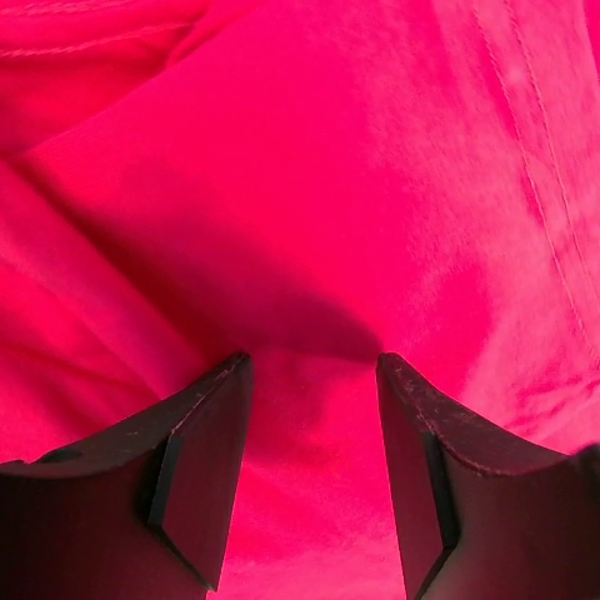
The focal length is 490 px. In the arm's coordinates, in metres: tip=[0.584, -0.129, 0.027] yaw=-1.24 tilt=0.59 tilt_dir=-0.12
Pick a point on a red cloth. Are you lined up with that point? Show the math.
Red cloth: pixel (339, 186)
Where the gripper would land: (310, 360)
Gap right in the picture ≈ 0.008 m
Gap up in the picture ≈ 0.052 m
Picture right, in the arm's axes = (cos(yaw), sin(yaw)) = (cos(-1.24), sin(-1.24)) = (0.325, -0.946)
Picture up, in the arm's axes = (-sin(yaw), cos(yaw)) = (0.946, 0.325)
Move = gap right * picture right + gap up * picture up = 0.008 * (0.325, -0.946) + 0.052 * (0.946, 0.325) = (0.052, 0.009) m
New position = tip + move = (0.584, -0.129) + (0.052, 0.009) = (0.636, -0.120) m
Length of the move = sqrt(0.052^2 + 0.009^2) = 0.053 m
Lined up (within 0.02 m)? 0.053 >= 0.02, so no
